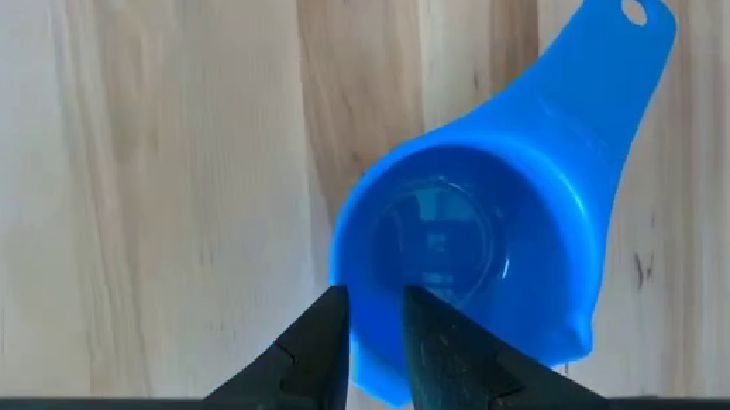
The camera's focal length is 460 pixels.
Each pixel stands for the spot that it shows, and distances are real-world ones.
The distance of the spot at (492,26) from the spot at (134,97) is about thirteen centimetres.
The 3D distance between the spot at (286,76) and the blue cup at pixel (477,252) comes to ten centimetres.
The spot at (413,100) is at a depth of seventeen centimetres.
